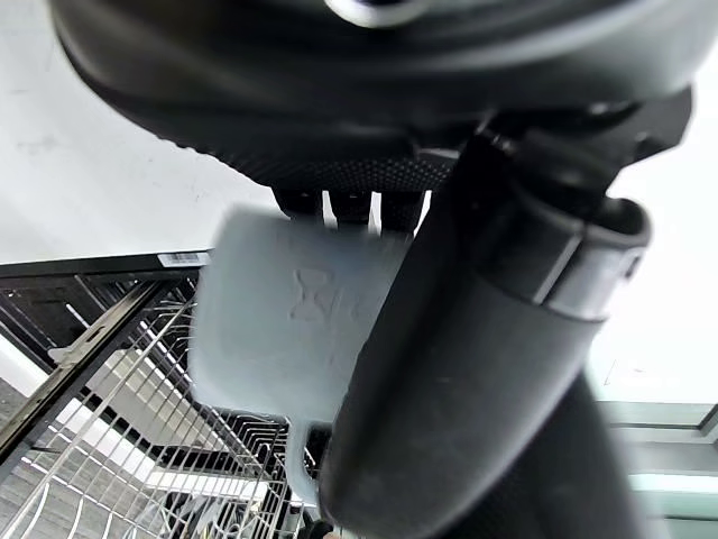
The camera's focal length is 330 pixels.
- lens-to-point <242, 301> distance: 9.3 cm
- measured distance point <396, 259> to point <293, 402>: 4.9 cm
- point <396, 259> distance from viewpoint: 8.8 cm
- closer: point <401, 519> or point <293, 402>: point <401, 519>
- point <286, 330> range from camera: 8.9 cm
- point <373, 465> to point <348, 482> dist: 1.1 cm
